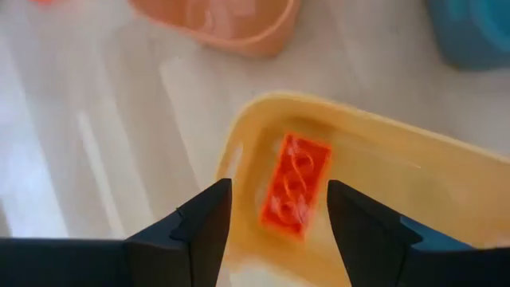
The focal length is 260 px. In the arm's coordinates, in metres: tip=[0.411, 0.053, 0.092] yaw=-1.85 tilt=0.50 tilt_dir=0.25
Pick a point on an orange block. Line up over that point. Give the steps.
Orange block: pixel (288, 207)
Going straight down, the gripper lands at: (302, 180)
Error right in the image ≈ -0.012 m
Error up in the image ≈ -0.020 m
Image right, in the arm's axes = (cos(yaw), sin(yaw)) = (cos(-1.85), sin(-1.85)) = (-0.276, -0.961)
Image up, in the arm's axes = (-sin(yaw), cos(yaw)) = (0.961, -0.276)
Move = error right * image right + error up * image up = -0.012 * (-0.276, -0.961) + (-0.020) * (0.961, -0.276) = (-0.016, 0.017) m
Target = tip + move = (0.411, 0.053) + (-0.016, 0.017) = (0.395, 0.070) m
Length of the move = sqrt((-0.016)^2 + 0.017^2) = 0.023 m
Lined up to begin with (within 0.02 m)? 0.023 >= 0.02, so no
